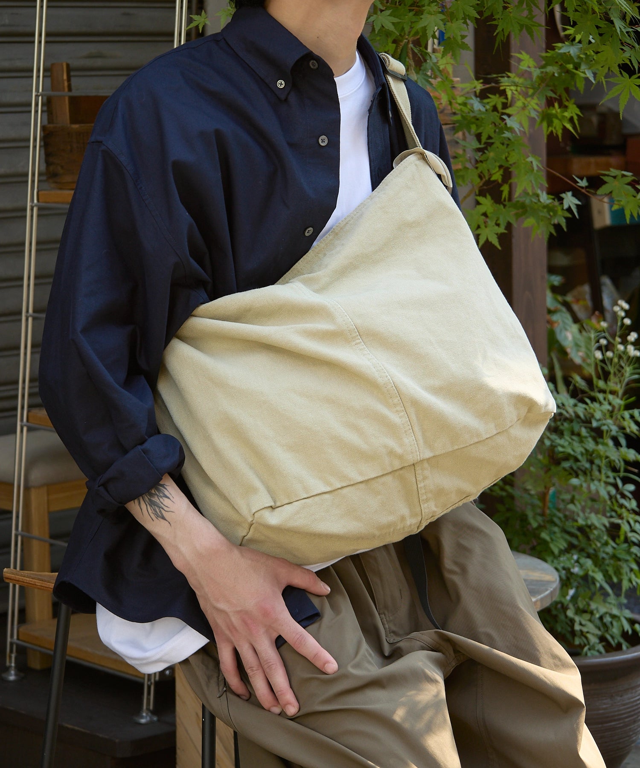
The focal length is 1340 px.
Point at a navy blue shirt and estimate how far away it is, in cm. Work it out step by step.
Pixel: (183, 248)
Edge pixels: (63, 598), (270, 18)
Span in pixels = sqrt((270 - 63)^2 + (598 - 18)^2) = 616 px
Actual span ≈ 69.1 cm
Distance = focal length * actual span / span in pixels = 1340 * 69.1 / 616 = 150.3 cm
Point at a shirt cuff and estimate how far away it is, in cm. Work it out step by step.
Pixel: (136, 473)
Edge pixels: (92, 502), (179, 443)
Span in pixels = sqrt((179 - 92)^2 + (502 - 443)^2) = 105 px
Actual span ≈ 11.4 cm
Distance = focal length * actual span / span in pixels = 1340 * 11.4 / 105 = 145.5 cm
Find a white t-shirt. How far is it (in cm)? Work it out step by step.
Pixel: (354, 191)
Edge pixels: (142, 670), (373, 80)
Span in pixels = sqrt((373 - 142)^2 + (670 - 80)^2) = 634 px
Actual span ≈ 74.0 cm
Distance = focal length * actual span / span in pixels = 1340 * 74.0 / 634 = 156.4 cm
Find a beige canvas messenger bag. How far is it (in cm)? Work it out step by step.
Pixel: (356, 379)
Edge pixels: (221, 529), (475, 245)
Span in pixels = sqrt((475 - 221)^2 + (529 - 245)^2) = 381 px
Actual span ≈ 41.8 cm
Distance = focal length * actual span / span in pixels = 1340 * 41.8 / 381 = 147.0 cm
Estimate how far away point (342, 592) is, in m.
1.542
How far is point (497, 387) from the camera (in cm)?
147.8
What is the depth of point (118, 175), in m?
1.458
